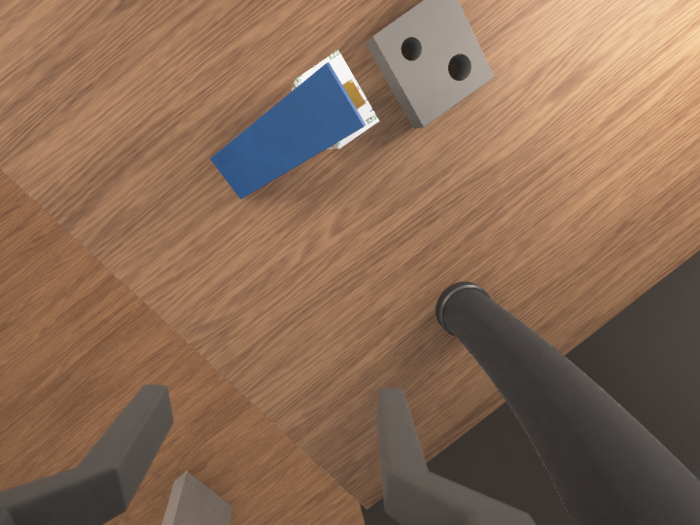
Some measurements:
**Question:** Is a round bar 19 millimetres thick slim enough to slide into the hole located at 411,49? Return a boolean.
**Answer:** true

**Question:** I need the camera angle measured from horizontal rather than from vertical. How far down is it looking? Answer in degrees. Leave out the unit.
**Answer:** 71

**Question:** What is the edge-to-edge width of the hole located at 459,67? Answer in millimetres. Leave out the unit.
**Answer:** 32

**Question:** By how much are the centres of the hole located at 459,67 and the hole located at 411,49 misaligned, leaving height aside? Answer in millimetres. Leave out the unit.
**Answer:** 69

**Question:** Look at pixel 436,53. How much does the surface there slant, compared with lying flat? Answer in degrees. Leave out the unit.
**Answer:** 0

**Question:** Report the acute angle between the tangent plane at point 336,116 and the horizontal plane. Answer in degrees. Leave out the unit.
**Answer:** 49

